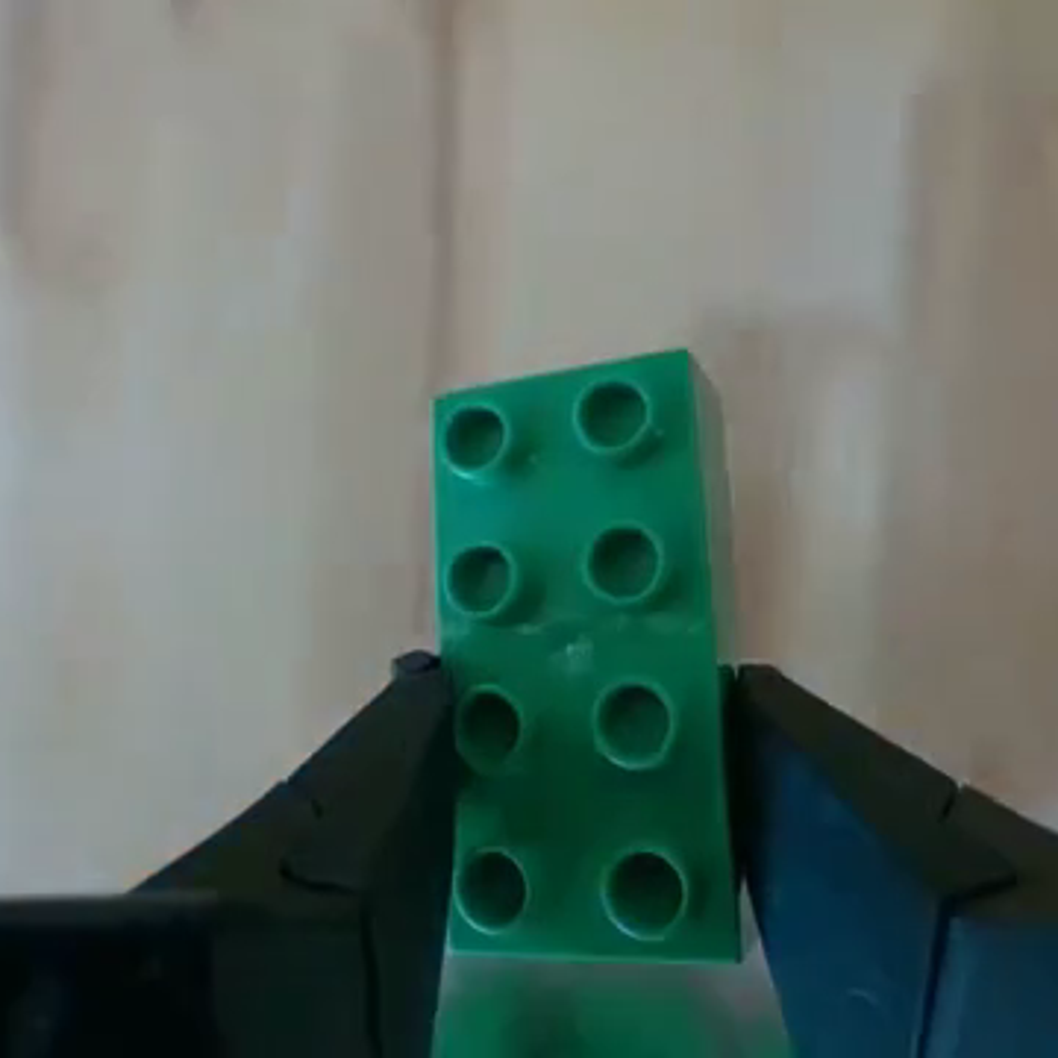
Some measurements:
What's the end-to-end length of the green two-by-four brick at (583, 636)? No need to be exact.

Around 6 centimeters, longest side.

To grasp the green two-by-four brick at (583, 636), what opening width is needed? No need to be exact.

3 centimeters

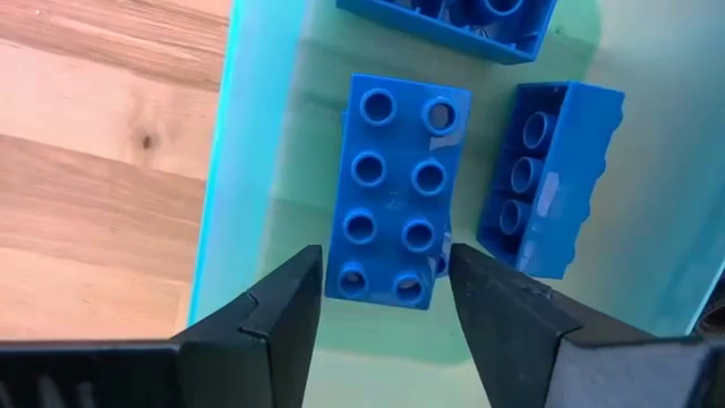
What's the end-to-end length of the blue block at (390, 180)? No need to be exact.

Around 6 centimeters, longest side.

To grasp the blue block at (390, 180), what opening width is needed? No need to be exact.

3 centimeters

